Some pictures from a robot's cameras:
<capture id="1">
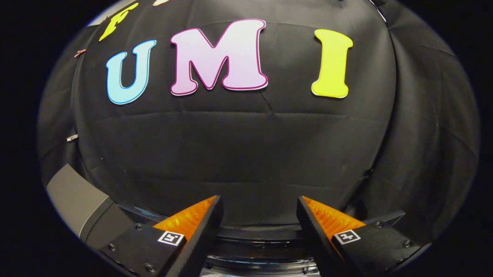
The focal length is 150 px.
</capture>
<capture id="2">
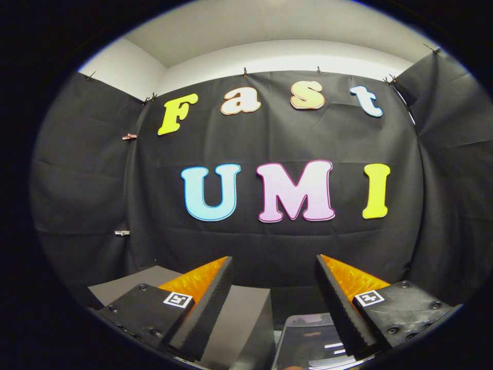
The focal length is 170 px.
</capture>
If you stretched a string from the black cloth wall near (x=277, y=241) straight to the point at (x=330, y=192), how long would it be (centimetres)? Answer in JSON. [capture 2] {"answer_cm": 33.2}
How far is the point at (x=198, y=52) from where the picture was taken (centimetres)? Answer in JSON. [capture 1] {"answer_cm": 44.9}
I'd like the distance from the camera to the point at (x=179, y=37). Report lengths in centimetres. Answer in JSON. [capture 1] {"answer_cm": 41.7}
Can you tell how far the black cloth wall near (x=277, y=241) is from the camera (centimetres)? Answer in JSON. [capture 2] {"answer_cm": 65.9}
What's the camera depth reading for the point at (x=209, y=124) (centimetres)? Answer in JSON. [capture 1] {"answer_cm": 56.5}
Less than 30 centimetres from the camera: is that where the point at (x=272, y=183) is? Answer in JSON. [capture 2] {"answer": false}
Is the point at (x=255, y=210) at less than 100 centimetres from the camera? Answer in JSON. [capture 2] {"answer": true}
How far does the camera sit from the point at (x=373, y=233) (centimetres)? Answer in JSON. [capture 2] {"answer_cm": 54.0}
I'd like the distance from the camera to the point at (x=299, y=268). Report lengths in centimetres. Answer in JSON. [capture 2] {"answer_cm": 61.1}
